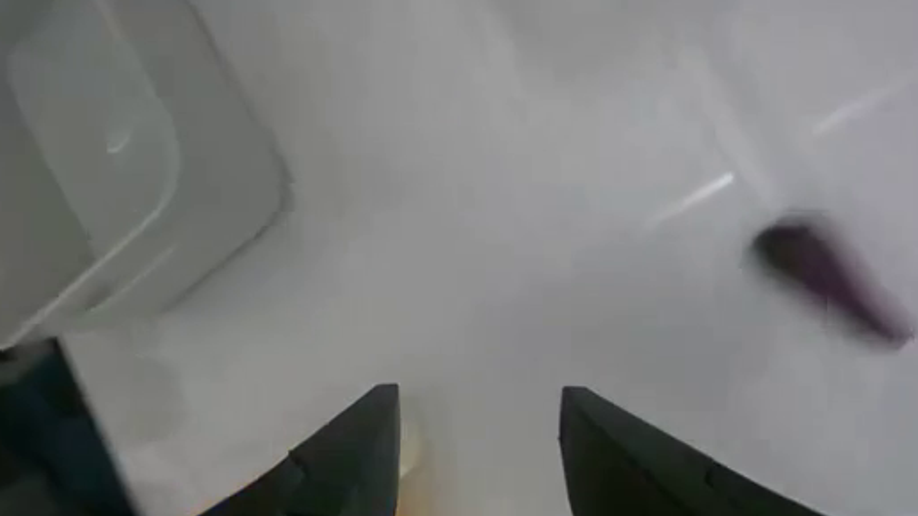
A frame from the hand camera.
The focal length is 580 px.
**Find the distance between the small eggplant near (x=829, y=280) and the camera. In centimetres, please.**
20.4

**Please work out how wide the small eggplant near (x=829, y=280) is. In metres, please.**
0.021

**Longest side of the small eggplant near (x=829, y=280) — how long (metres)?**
0.060

